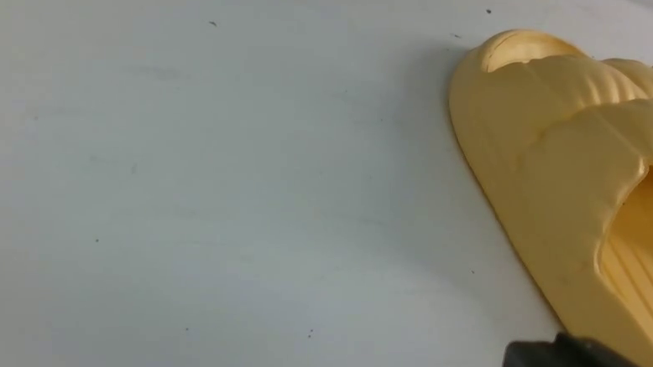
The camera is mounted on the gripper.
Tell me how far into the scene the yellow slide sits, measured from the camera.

Close to 27.6 cm.

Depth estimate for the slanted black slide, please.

I can't tell, because I don't see any slanted black slide.

